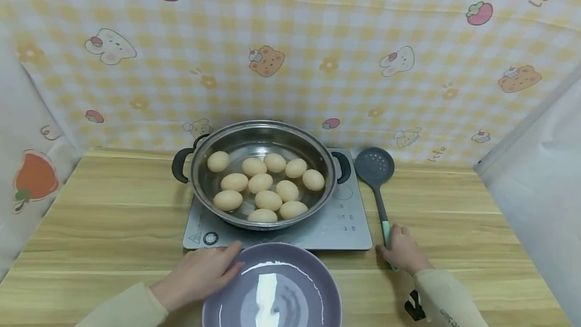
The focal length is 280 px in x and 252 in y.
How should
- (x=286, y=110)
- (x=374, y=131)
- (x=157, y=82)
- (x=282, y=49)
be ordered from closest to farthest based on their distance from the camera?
(x=282, y=49), (x=157, y=82), (x=286, y=110), (x=374, y=131)

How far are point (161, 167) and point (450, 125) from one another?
688 millimetres

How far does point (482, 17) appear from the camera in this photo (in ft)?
1.518

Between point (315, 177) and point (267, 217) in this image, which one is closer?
point (267, 217)

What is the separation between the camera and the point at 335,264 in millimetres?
582

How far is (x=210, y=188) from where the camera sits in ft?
1.787

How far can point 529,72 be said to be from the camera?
53.1cm

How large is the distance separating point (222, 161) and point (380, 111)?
0.372 metres

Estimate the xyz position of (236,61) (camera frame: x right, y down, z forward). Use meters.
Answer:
(-0.097, -0.207, 0.504)

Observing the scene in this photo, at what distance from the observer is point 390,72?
542 mm

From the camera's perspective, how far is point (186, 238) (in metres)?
0.508

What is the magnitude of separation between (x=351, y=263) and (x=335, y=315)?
15.1cm

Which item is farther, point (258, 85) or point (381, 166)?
point (381, 166)

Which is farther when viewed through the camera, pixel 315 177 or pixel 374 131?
pixel 374 131

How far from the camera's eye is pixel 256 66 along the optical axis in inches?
20.22

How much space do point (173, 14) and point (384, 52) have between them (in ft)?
1.201

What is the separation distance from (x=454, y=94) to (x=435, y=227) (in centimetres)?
32.6

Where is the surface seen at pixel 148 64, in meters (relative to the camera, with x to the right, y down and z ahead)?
(-0.255, -0.198, 0.504)

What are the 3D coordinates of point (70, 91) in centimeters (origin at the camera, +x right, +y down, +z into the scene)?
(-41.4, -15.1, 53.3)

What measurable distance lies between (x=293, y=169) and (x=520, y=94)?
0.508 m

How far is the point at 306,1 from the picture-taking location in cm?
41.6

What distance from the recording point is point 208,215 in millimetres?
538

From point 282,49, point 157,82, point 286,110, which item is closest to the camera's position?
point 282,49
